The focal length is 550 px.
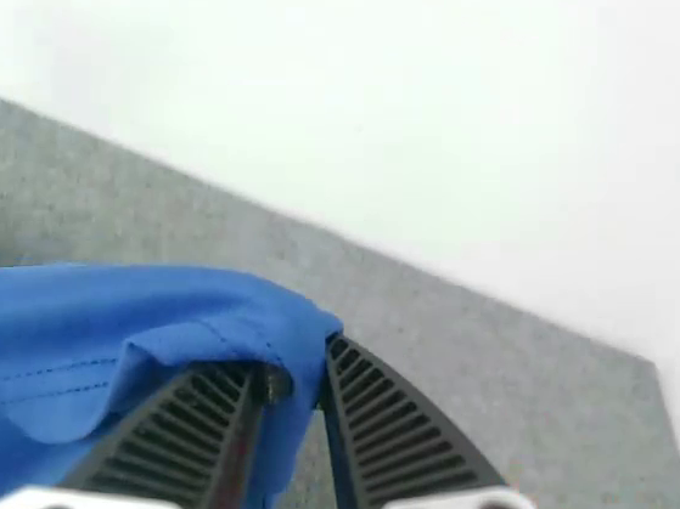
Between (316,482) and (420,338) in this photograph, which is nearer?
(316,482)

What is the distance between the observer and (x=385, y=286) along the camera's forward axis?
0.50m

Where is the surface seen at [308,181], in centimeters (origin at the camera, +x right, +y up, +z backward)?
(-2.8, 6.4, -48.2)

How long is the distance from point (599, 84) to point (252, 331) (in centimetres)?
36.6

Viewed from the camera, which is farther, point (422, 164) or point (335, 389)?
point (422, 164)

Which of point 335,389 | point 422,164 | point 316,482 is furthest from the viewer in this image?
point 422,164

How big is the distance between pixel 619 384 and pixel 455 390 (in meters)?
0.20

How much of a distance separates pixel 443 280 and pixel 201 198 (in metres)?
0.24

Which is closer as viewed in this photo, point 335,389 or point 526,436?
point 335,389

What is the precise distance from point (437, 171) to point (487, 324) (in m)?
0.16

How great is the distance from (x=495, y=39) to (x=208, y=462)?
361 millimetres

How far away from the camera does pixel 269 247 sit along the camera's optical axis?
0.47m

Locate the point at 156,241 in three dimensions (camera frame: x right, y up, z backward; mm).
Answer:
(-145, 11, -432)

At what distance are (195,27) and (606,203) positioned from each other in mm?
355

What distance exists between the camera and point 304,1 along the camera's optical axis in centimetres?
37.1

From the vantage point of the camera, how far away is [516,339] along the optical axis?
1.736 ft

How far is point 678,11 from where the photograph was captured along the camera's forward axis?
1.147ft

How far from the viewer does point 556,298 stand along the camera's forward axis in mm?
555

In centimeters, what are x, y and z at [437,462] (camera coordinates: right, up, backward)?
(1.5, -3.2, -8.8)

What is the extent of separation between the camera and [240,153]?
1.538 feet

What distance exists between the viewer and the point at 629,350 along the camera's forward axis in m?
0.59

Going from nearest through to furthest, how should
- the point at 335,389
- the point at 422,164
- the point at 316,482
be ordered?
1. the point at 335,389
2. the point at 316,482
3. the point at 422,164

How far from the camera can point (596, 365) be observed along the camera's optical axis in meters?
0.56
